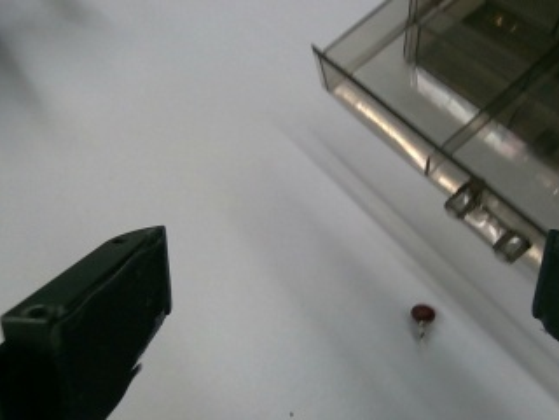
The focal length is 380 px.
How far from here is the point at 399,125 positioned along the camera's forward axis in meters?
0.16

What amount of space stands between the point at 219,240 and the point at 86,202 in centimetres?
10.0

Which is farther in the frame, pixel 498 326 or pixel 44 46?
pixel 44 46

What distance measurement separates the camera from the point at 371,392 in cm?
17.1

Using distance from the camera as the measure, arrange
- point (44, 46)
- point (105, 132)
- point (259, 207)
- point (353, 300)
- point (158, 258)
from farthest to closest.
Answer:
1. point (44, 46)
2. point (105, 132)
3. point (259, 207)
4. point (353, 300)
5. point (158, 258)

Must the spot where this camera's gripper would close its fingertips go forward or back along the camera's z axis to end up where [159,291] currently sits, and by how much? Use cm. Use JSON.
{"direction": "back", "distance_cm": 2.7}

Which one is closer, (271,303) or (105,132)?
(271,303)

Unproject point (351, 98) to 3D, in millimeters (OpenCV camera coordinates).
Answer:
(36, -55, 185)

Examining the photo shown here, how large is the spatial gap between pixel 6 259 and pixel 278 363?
190mm

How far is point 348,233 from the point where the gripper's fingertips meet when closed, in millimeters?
97

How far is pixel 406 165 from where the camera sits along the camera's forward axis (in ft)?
0.70

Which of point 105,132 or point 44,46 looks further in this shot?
point 44,46

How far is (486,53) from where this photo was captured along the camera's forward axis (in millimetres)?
179

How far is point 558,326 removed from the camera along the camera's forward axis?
0.07m

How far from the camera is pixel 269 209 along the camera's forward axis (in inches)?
8.79

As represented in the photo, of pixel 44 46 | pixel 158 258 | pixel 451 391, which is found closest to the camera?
pixel 158 258

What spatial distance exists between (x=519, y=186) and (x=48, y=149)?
310mm

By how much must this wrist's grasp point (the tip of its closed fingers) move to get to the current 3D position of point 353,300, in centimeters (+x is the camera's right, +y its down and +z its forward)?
(1.9, 3.9, 7.9)

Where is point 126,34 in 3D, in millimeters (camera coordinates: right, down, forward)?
(-124, -144, 321)

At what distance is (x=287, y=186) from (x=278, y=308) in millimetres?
71

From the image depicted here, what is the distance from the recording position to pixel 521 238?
0.444 ft

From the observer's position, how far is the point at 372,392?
0.562 ft

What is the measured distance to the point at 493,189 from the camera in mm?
135

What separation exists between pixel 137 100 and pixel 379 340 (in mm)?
234

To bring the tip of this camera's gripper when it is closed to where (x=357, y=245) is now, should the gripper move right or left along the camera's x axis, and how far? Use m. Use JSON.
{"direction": "right", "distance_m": 0.023}

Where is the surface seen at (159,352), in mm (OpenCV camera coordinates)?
(-62, 75, 204)

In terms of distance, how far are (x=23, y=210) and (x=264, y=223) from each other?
16.9cm
